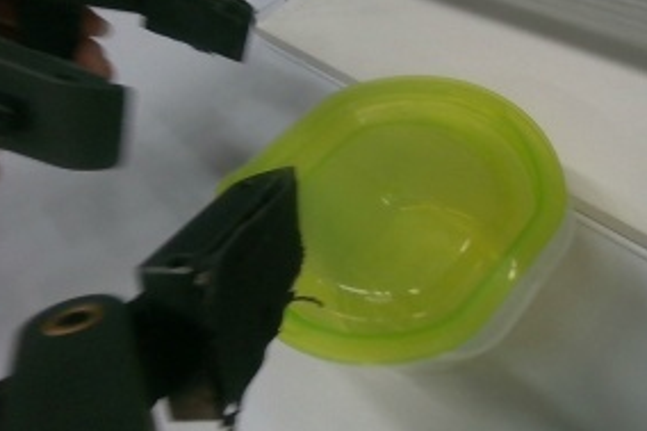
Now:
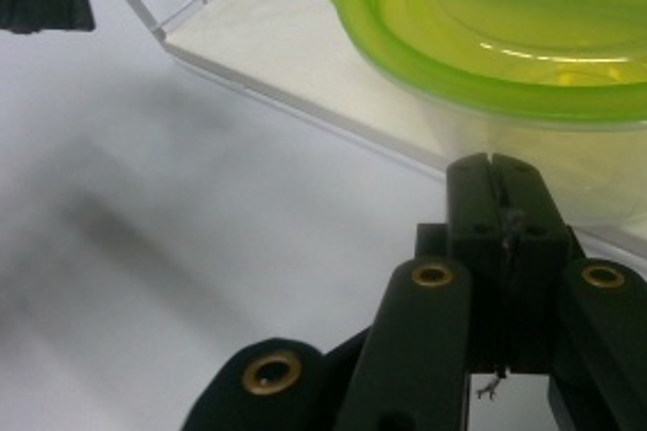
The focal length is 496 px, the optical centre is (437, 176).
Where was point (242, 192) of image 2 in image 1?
hidden
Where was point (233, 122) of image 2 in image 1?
[297, 87]
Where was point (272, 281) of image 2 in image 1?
hidden
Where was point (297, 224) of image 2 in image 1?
hidden
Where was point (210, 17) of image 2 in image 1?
[289, 11]
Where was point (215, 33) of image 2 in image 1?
[291, 23]
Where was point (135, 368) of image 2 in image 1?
hidden
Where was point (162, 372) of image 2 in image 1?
hidden
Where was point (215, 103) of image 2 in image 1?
[286, 73]
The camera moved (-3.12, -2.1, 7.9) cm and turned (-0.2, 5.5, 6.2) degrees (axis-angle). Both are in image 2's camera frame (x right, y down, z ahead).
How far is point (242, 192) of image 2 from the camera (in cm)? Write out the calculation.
Same point in image 1: hidden, so can't triangulate
Depth ≈ 18.4 cm
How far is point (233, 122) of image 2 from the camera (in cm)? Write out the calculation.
Same point in image 1: (297, 87)
Lens distortion: small
Without the rotation = (297, 87) rotated by (0.2, -5.5, -6.2) degrees = (235, 101)
Parallax in y = 101 - 122 = -21 px
Pixels from centre = 101 - 176 = -75 px
Depth = (focal length · move down - pixels from centre · move ahead) / parallax = (496 · (-2.1) - (-75) · 7.9) / (-21) = (-1041.6 - (-592.5)) / (-21) = -449.1 / (-21) = 21.4 cm
